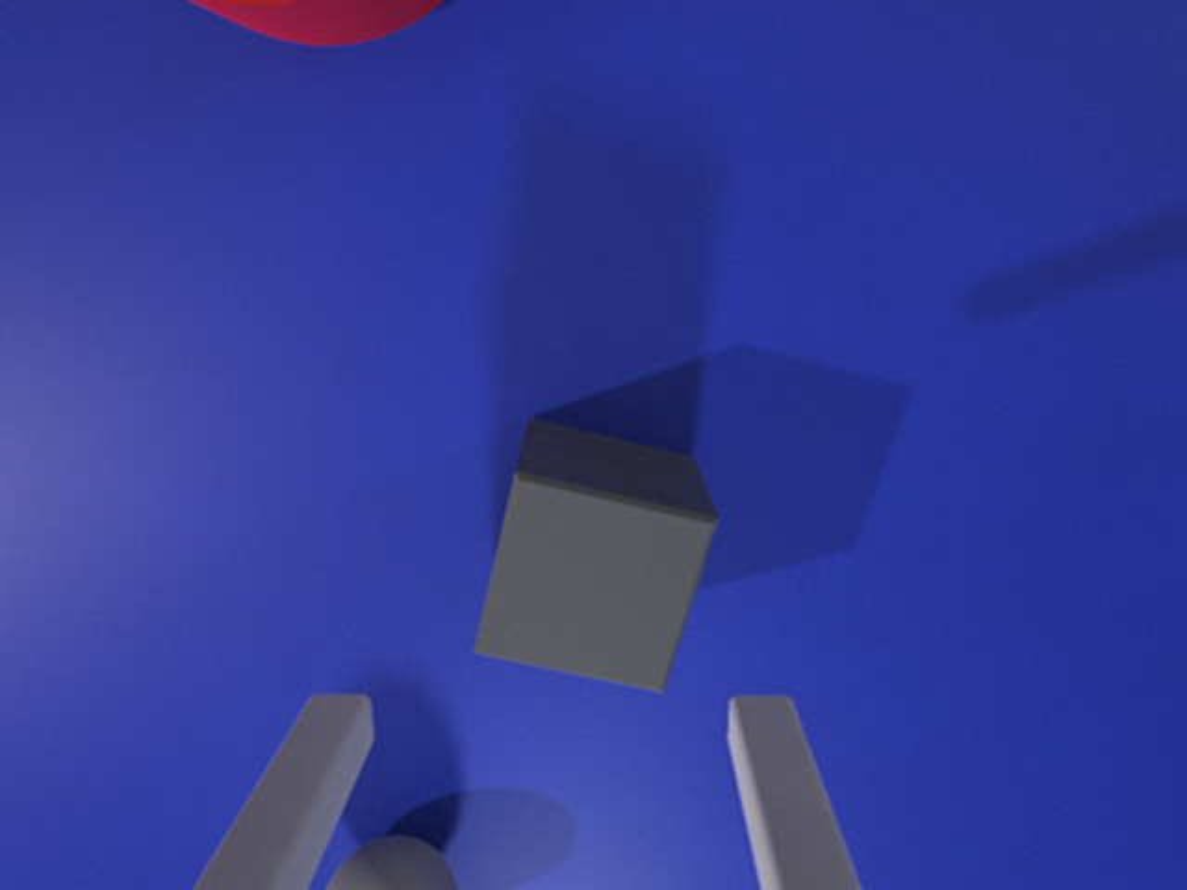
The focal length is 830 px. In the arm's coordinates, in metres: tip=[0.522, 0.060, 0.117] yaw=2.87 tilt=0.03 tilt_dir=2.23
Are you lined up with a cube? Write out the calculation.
Cube: pixel (598, 557)
Going straight down, the gripper lands at: (561, 547)
Error right in the picture ~ 0.009 m
Error up in the picture ~ -0.003 m
Picture right, in the arm's axes = (cos(yaw), sin(yaw)) = (cos(2.87), sin(2.87)) = (-0.963, 0.268)
Picture up, in the arm's axes = (-sin(yaw), cos(yaw)) = (-0.268, -0.963)
Move = error right * picture right + error up * picture up = 0.009 * (-0.963, 0.268) + (-0.003) * (-0.268, -0.963) = (-0.008, 0.005) m
Goal = tip + move = (0.522, 0.060) + (-0.008, 0.005) = (0.514, 0.065) m
Length of the move = sqrt((-0.008)**2 + 0.005**2) = 0.009 m
Lined up (within 0.02 m)? 0.009 < 0.02, so yes
